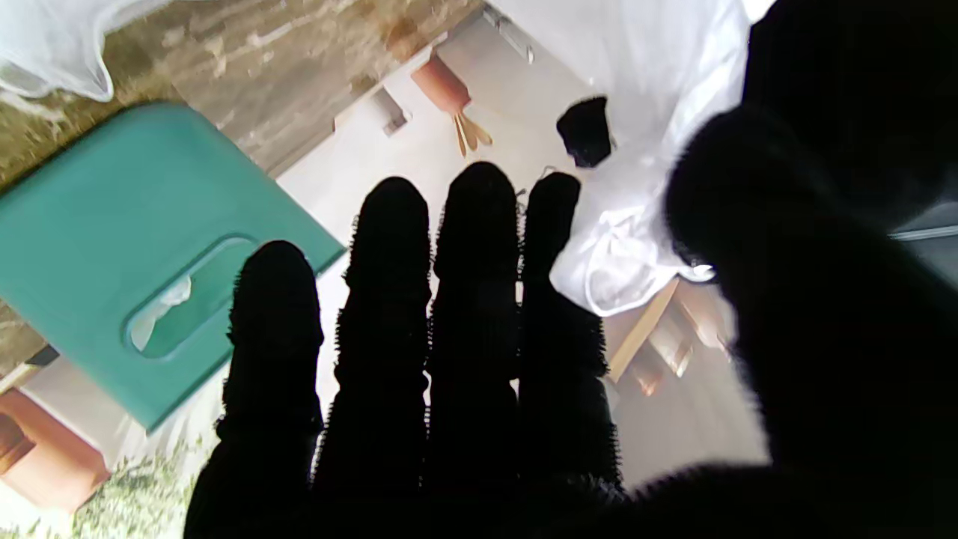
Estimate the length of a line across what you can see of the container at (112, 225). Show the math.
Real span ≈ 14.9 cm
Opposite edges: (56, 349), (240, 151)
Span in the image = √((240 - 56)² + (349 - 151)²) = 270 px
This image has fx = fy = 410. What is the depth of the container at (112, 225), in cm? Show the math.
Depth = focal length · real span / span in the image = 410 · 14.9 / 270 = 22.6 cm
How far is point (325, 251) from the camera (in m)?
0.262
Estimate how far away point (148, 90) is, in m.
0.238
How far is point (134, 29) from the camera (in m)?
0.193
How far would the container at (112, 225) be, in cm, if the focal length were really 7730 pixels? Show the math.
Depth = focal length · real span / span in the image = 7730 · 14.9 / 270 = 426.6 cm
